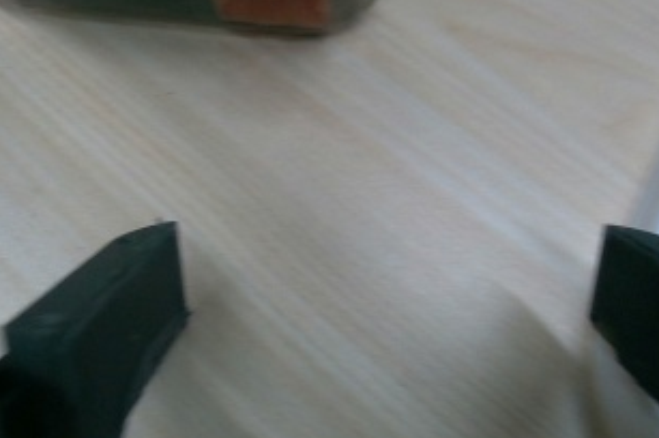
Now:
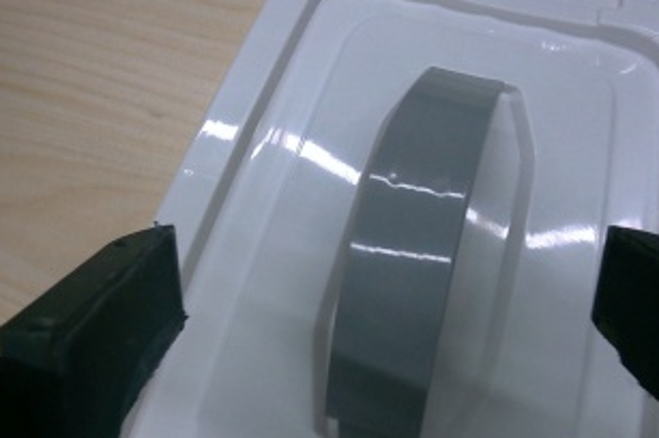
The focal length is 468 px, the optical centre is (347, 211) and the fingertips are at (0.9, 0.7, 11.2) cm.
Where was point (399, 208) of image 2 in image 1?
out of view
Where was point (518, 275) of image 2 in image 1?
out of view
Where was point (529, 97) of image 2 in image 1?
out of view
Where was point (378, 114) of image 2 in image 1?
out of view
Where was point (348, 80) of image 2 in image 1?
out of view
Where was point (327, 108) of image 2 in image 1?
out of view
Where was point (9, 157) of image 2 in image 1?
[500, 2]
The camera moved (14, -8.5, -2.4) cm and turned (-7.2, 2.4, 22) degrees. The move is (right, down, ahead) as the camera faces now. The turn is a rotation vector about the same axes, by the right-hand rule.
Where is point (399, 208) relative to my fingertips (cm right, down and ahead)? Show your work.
In image 1: out of view, so can't triangulate
Depth ≈ 11.4 cm
Right of the camera = (x - centre x) * depth / focal length = (399 - 347) * 11.4 / 468 = 1.3 cm
Down from the camera = (y - centre y) * depth / focal length = (208 - 211) * 11.4 / 468 = -0.1 cm
From the fingertips = (right, down, depth) - fingertips = (1.3, -0.1, 11.4) - (0.9, 0.7, 11.2) = (0.4, -0.8, 0.2) cm
If I closed now, would that point be between the fingertips? yes
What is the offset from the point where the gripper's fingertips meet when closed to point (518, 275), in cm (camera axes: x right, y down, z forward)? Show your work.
In image 1: out of view, so can't triangulate
Depth ≈ 15.1 cm
Right of the camera = (x - centre x) * depth / focal length = (518 - 347) * 15.1 / 468 = 5.5 cm
Down from the camera = (y - centre y) * depth / focal length = (275 - 211) * 15.1 / 468 = 2.1 cm
From the fingertips = (right, down, depth) - fingertips = (5.5, 2.1, 15.1) - (0.9, 0.7, 11.2) = (4.6, 1.4, 3.9) cm
If I closed now, would that point be between the fingertips? no
